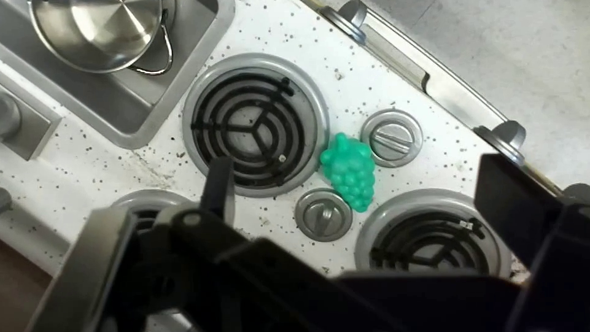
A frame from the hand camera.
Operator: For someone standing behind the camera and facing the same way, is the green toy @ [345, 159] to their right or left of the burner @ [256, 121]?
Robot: right
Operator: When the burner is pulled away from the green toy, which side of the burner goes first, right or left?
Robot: left
